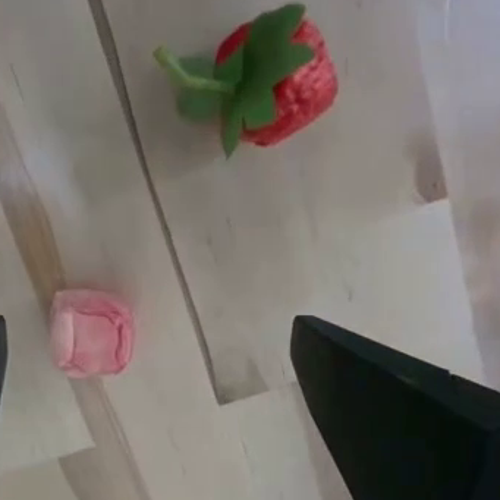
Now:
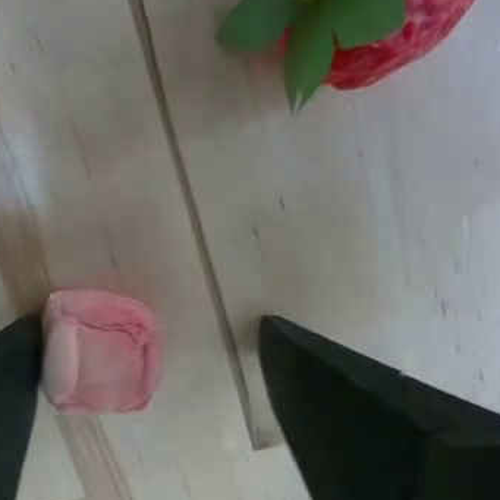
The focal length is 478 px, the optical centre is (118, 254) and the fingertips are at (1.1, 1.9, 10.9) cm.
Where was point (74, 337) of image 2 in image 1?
[70, 320]
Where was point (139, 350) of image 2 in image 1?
[115, 330]
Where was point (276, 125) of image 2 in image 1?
[221, 169]
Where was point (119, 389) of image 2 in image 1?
[102, 357]
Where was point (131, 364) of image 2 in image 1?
[110, 339]
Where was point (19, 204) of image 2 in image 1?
[41, 226]
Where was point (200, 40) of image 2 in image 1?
[166, 108]
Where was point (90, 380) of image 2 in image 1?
[81, 350]
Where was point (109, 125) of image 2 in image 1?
[103, 172]
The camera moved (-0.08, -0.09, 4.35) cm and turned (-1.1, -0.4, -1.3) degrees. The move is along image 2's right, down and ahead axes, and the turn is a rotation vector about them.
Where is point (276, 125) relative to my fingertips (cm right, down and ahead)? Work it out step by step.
In image 1: (221, 169)
Lens distortion: small
Corrected for the turn = (221, 169) rotated by (1.1, 0.4, 1.3) degrees = (227, 162)
Disparity in x = 227 - 276 = -49 px
Pixels from centre = 227 - 118 = 109 px
Depth = (focal length · move right - pixels from centre · move ahead) / disparity = (478 · (-0.08) - 109 · 4.35) / (-49) = (-38.24 - 474.15) / (-49) = -512.39 / (-49) = 10.5 cm
Right of the camera = (x - centre x) · depth / focal length = (276 - 118) · 10.5 / 478 = 3.5 cm
Down from the camera = (y - centre y) · depth / focal length = (125 - 254) · 10.5 / 478 = -2.8 cm
Offset = (right, down, depth) - fingertips = (3.5, -2.8, 10.5) - (1.1, 1.9, 10.9) = (2.4, -4.7, -0.4) cm
If I closed now, would that point be between the fingertips? no
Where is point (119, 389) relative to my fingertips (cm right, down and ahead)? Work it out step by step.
In image 1: (102, 357)
Lens distortion: small
Corrected for the turn = (102, 357) rotated by (1.1, 0.4, 1.3) degrees = (103, 347)
Disparity in y = 347 - 389 = -42 px
Pixels from centre = 347 - 254 = 93 px
Depth = (focal length · move down - pixels from centre · move ahead) / disparity = (478 · (-0.09) - 93 · 4.35) / (-42) = (-43.02 - 404.55) / (-42) = -447.57 / (-42) = 10.7 cm
Right of the camera = (x - centre x) · depth / focal length = (119 - 118) · 10.7 / 478 = 0.0 cm
Down from the camera = (y - centre y) · depth / focal length = (389 - 254) · 10.7 / 478 = 3.0 cm
Offset = (right, down, depth) - fingertips = (0.0, 3.0, 10.7) - (1.1, 1.9, 10.9) = (-1.1, 1.1, -0.2) cm
If I closed now, would that point be between the fingertips? maybe
